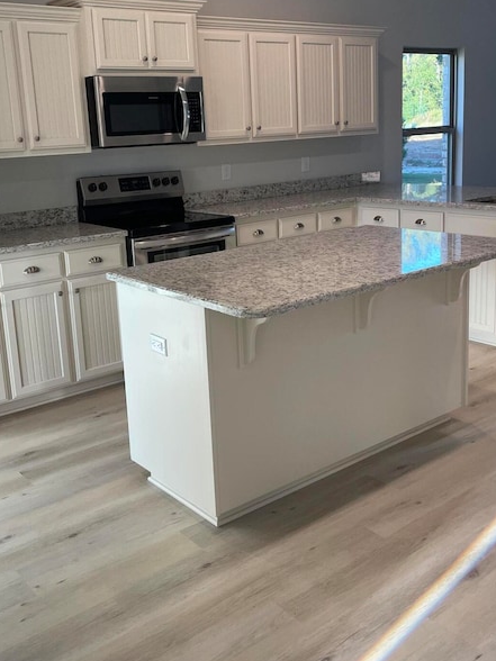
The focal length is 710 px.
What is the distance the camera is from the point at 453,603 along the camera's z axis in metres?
2.21

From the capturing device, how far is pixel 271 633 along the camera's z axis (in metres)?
2.14

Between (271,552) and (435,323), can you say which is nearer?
(271,552)

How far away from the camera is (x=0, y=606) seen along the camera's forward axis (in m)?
2.32

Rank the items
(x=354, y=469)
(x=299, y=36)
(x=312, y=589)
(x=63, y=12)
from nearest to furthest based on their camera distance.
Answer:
(x=312, y=589), (x=354, y=469), (x=63, y=12), (x=299, y=36)

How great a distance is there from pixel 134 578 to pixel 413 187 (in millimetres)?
4079

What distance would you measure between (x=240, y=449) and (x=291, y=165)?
338 centimetres

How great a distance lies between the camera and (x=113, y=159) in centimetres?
454

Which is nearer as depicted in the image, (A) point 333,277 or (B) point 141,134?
(A) point 333,277

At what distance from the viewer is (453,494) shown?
112 inches

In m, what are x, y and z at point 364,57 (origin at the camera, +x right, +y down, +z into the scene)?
(0.90, -2.09, 5.35)

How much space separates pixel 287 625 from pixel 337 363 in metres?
1.08

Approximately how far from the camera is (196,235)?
4.26 meters

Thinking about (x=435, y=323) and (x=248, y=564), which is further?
(x=435, y=323)

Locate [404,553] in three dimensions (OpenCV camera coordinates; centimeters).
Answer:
(53, 75, 247)

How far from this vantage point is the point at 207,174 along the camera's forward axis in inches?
198

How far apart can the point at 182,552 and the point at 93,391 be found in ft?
5.79

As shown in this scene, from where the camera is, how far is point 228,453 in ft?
8.60

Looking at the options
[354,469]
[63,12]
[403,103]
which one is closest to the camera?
[354,469]

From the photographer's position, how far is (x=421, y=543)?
2.52 metres

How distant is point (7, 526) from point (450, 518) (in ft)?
5.47

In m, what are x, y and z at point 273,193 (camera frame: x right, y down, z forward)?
(0.20, -1.05, 5.43)

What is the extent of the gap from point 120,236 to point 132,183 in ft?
2.36
